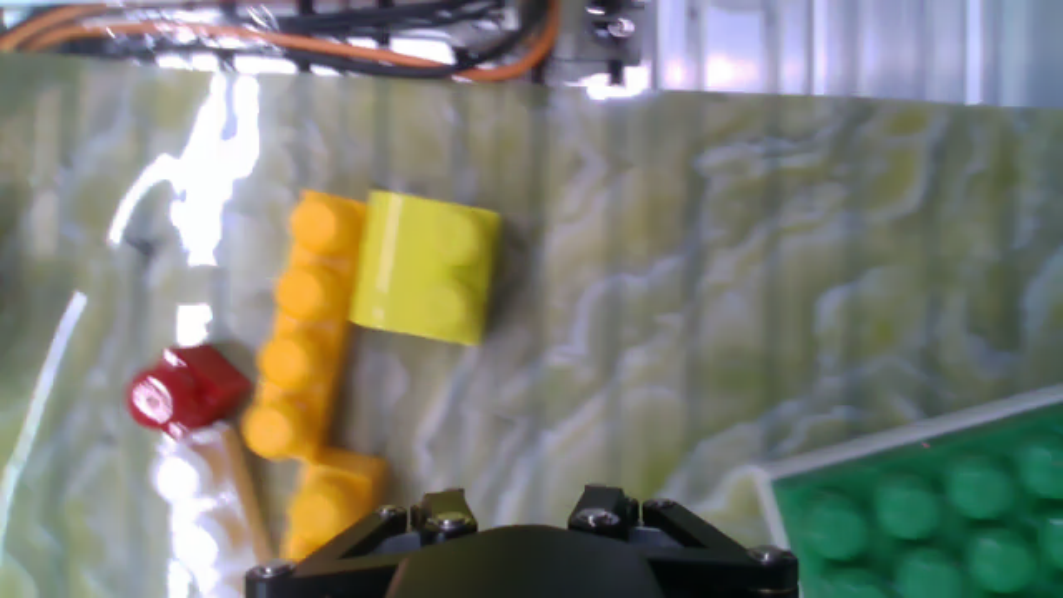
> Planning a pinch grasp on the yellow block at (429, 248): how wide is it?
2.3 in.
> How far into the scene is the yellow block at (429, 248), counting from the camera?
13.1 in.
